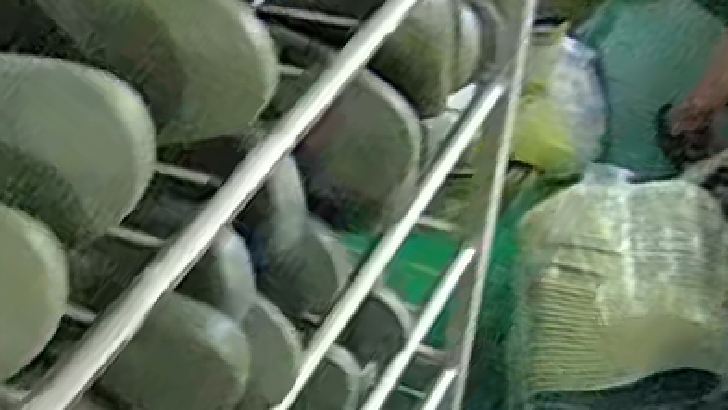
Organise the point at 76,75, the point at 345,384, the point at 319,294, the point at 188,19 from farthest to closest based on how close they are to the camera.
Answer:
the point at 345,384, the point at 319,294, the point at 188,19, the point at 76,75

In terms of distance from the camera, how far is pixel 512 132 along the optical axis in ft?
7.354

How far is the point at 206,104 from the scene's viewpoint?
57.9cm

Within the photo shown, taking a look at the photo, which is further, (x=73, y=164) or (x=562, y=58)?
(x=562, y=58)

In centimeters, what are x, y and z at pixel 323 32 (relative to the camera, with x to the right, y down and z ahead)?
(-2.6, -10.8, 67.7)

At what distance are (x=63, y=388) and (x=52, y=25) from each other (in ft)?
0.689

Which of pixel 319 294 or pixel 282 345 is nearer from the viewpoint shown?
pixel 282 345

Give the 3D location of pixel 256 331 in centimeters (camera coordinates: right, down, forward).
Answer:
(-7.0, 8.2, 69.2)

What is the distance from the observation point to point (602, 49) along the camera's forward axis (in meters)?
2.555

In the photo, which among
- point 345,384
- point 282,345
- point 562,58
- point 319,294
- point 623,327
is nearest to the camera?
point 282,345

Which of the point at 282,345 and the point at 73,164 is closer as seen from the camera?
the point at 73,164

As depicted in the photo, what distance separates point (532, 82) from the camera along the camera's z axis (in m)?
2.470

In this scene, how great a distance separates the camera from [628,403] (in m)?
1.711

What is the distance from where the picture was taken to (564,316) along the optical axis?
1.680 metres

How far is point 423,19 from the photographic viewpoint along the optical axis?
749 millimetres

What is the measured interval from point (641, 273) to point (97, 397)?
128.7cm

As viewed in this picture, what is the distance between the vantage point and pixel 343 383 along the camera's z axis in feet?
3.342

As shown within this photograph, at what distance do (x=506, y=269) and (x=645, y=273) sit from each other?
0.218 metres

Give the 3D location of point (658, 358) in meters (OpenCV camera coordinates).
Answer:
(0.456, 0.238, 1.649)

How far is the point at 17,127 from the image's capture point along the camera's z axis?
484 mm

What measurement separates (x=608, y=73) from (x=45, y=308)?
7.410ft

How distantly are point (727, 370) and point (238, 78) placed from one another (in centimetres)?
133.9

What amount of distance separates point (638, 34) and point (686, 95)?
1.207 ft
